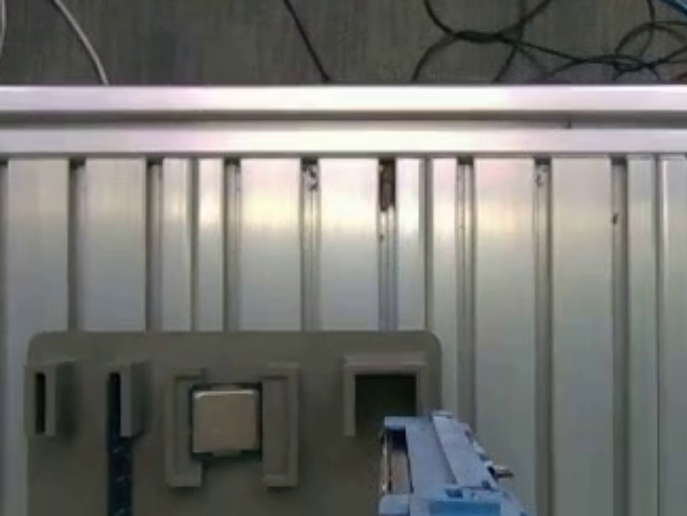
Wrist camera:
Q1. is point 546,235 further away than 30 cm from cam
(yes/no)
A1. yes

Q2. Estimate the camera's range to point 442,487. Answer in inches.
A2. 5.9 in

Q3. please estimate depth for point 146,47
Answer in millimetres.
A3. 1319 mm

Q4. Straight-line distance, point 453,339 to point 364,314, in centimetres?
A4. 4.7 cm

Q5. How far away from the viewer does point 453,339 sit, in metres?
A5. 0.427 m

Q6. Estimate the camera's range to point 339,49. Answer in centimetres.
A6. 130.3 cm

